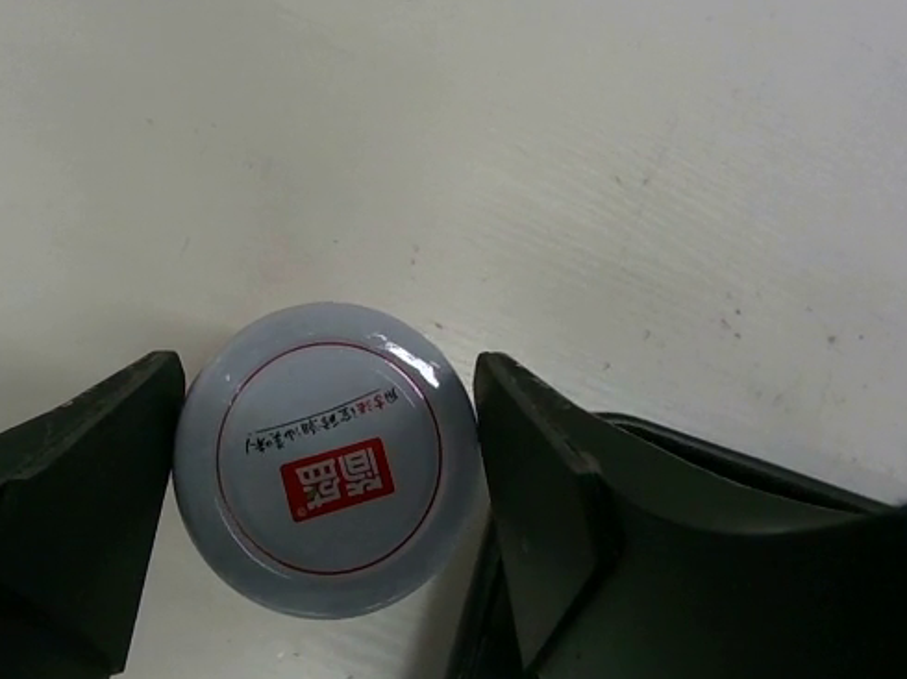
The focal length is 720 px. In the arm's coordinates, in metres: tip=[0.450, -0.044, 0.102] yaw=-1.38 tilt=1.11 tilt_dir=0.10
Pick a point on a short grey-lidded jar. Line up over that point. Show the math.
Short grey-lidded jar: pixel (328, 465)
Going straight down, the gripper lands at: (326, 370)
Gap right in the picture ≈ -0.002 m
Gap up in the picture ≈ -0.019 m
Picture right, in the arm's axes = (cos(yaw), sin(yaw)) = (cos(-1.38), sin(-1.38)) = (0.190, -0.982)
Picture up, in the arm's axes = (-sin(yaw), cos(yaw)) = (0.982, 0.190)
Move = gap right · picture right + gap up · picture up = -0.002 · (0.190, -0.982) + (-0.019) · (0.982, 0.190) = (-0.019, -0.002) m
Goal = tip + move = (0.450, -0.044) + (-0.019, -0.002) = (0.431, -0.046) m
Length of the move = √((-0.019)² + (-0.002)²) = 0.019 m
Lined up to begin with (within 0.02 m)? 0.019 < 0.02, so yes
